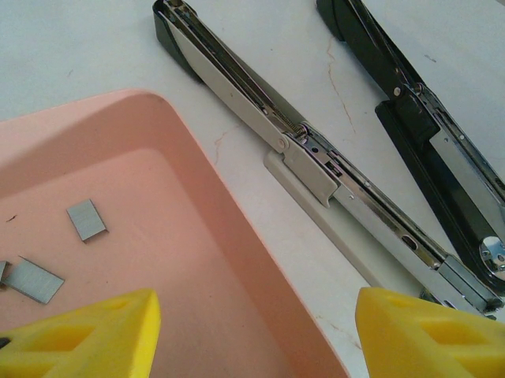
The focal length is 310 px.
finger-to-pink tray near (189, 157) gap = 89 millimetres
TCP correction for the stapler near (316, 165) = 33 millimetres right, 9 millimetres up
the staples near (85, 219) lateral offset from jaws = 87 millimetres left
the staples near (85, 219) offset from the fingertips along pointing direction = 65 millimetres
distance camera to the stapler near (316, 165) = 172 millimetres
